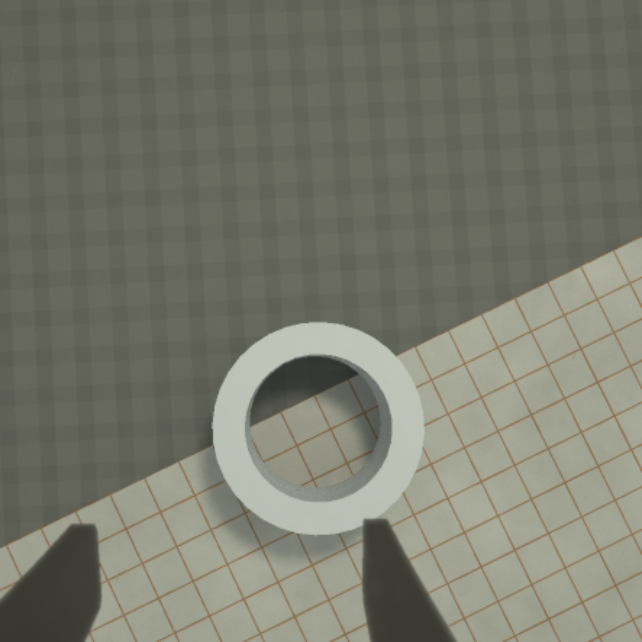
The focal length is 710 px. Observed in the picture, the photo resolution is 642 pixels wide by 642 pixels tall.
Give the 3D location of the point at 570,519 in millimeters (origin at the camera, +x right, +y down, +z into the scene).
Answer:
(145, 115, 415)

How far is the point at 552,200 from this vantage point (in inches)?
16.90

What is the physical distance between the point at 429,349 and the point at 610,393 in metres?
0.109

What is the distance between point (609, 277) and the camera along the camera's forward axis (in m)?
0.426

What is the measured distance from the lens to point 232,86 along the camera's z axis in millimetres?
425

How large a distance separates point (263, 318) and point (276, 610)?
0.169m

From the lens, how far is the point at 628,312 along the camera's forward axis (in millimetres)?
425

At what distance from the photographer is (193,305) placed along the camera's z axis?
0.415 m

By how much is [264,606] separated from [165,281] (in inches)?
7.72

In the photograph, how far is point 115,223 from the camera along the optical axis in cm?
41.6

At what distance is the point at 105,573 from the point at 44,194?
223mm

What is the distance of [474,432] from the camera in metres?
0.416

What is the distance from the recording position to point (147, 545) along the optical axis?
15.83 inches

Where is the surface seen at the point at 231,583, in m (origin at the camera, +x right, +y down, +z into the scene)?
(-0.052, 0.151, 0.403)

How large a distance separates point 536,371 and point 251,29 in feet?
0.867

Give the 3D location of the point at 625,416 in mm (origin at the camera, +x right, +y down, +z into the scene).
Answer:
(178, 56, 421)

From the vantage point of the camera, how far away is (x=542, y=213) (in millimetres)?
428
